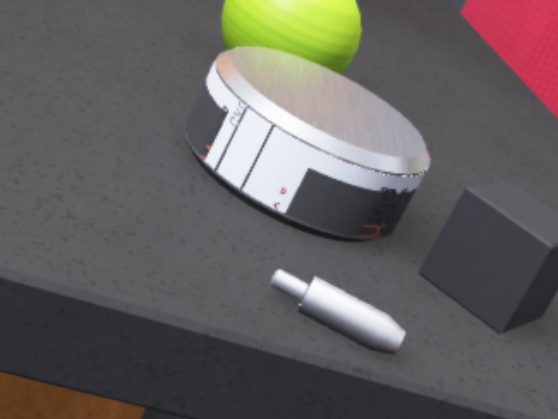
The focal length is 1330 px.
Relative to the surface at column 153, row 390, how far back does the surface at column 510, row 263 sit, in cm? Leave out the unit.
7.6
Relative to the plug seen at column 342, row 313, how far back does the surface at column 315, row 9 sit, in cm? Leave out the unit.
15.3
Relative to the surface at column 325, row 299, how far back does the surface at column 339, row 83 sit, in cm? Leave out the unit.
10.8
